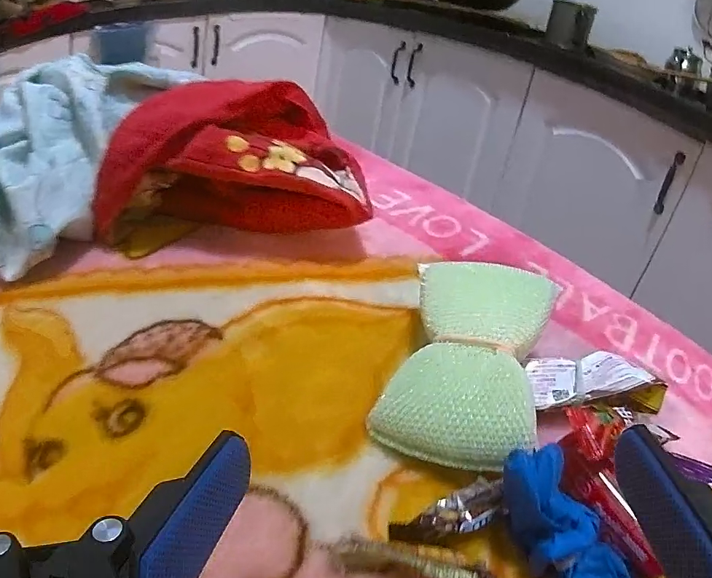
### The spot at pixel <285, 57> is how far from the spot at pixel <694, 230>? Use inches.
roughly 50.3 in

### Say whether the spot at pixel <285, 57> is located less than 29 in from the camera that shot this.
no

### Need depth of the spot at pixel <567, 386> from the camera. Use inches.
Estimated at 9.4 in.

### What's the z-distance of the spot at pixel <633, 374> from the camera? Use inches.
About 9.0 in from the camera.

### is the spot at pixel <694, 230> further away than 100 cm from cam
no

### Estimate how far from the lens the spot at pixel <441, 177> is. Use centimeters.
Roughly 114.6 cm from the viewpoint.

